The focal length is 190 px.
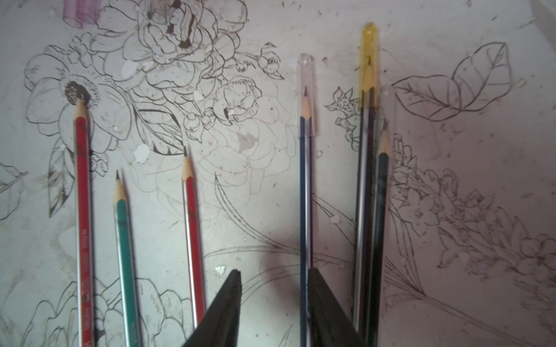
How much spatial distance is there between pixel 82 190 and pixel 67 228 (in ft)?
0.096

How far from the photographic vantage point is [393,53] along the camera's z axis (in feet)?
0.383

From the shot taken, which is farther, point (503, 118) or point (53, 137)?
point (53, 137)

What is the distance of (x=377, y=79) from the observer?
117 mm

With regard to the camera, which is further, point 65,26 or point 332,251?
point 65,26

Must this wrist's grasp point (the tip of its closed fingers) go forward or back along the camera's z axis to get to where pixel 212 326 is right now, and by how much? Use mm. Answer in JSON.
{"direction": "back", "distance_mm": 32}

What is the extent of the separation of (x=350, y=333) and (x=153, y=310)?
0.122 m

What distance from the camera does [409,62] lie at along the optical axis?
115 mm

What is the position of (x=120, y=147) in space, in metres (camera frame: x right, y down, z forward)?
(-0.103, -0.015, 0.133)

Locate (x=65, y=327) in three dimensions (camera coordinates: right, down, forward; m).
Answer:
(-0.136, 0.097, 0.129)

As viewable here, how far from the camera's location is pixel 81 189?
0.128 m

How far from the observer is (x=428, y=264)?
0.107 metres

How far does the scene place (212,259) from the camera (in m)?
0.120

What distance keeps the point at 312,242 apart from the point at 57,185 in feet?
0.582

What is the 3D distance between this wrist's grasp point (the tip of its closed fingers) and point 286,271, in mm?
22

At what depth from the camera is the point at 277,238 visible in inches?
4.59

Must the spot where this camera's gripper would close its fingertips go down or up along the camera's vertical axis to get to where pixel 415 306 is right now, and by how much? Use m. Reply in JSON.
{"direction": "down", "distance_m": 0.018}

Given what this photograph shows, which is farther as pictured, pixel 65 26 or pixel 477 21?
pixel 65 26

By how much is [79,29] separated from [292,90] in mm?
163

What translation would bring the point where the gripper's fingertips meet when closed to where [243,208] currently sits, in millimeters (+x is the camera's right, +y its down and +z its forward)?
(-18, -29, 25)

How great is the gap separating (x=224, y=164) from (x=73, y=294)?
130 mm

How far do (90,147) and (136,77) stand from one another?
56 millimetres

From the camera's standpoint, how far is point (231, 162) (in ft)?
0.404

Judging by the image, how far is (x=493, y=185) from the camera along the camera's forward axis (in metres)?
0.106

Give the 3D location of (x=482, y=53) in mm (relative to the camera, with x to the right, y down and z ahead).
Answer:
(119, -62, 111)
